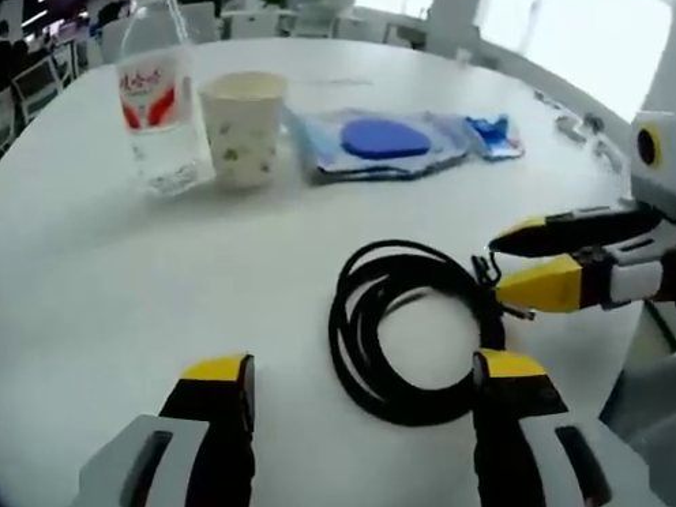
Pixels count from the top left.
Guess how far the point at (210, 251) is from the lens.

18 centimetres.

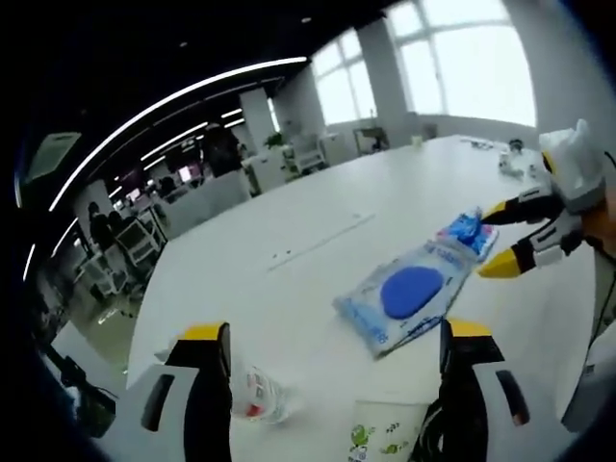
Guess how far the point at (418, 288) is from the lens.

28 centimetres.

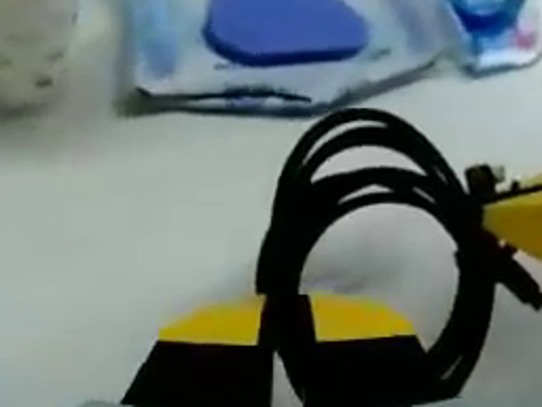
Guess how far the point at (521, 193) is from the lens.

15 centimetres.

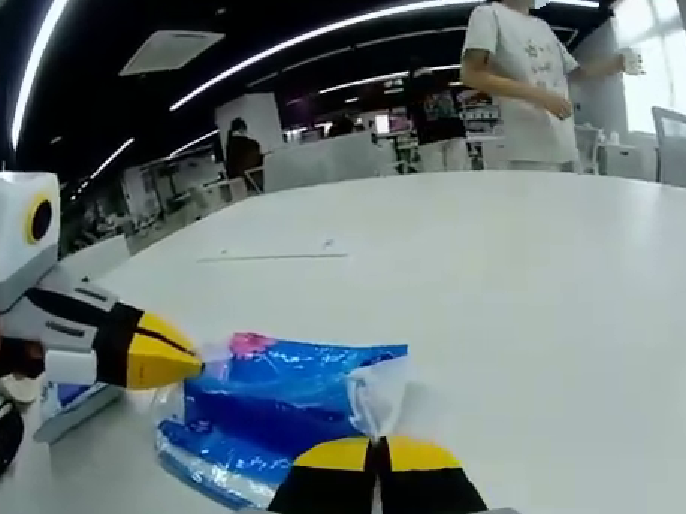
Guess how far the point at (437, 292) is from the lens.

24 centimetres.

